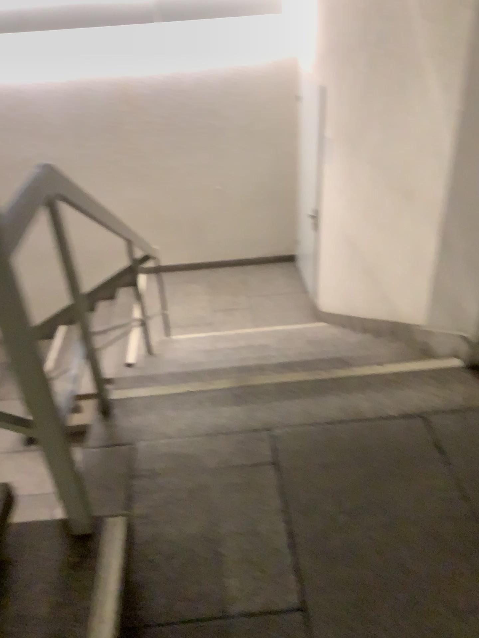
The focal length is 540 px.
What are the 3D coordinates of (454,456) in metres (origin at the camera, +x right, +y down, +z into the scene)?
(0.73, 0.48, 1.80)

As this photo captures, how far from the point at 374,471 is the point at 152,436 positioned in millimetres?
793

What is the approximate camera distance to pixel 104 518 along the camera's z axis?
4.76 feet

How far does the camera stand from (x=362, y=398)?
2059 millimetres

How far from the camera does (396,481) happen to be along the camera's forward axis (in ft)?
5.63

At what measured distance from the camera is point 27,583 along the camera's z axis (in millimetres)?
1273

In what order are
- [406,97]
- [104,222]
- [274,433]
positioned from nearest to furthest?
[274,433]
[104,222]
[406,97]

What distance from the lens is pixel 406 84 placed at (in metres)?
2.97

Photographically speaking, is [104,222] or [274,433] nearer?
[274,433]

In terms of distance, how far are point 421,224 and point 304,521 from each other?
5.78 ft

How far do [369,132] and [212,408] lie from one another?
2.51 metres

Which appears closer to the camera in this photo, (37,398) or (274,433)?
(37,398)

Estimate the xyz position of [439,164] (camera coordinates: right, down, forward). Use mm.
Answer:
(944, -695, 2518)

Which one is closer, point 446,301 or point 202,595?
point 202,595

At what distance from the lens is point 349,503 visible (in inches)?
64.9

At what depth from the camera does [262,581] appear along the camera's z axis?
4.75ft

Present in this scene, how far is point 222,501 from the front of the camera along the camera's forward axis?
1.68 meters

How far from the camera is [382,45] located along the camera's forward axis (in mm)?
3496

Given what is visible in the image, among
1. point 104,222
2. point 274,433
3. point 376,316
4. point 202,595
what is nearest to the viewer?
point 202,595

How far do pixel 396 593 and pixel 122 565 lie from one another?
0.73 meters

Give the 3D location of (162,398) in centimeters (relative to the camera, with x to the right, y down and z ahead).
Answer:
(-31, 35, 217)

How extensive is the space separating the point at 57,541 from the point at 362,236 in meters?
3.07

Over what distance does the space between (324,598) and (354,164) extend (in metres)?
3.32
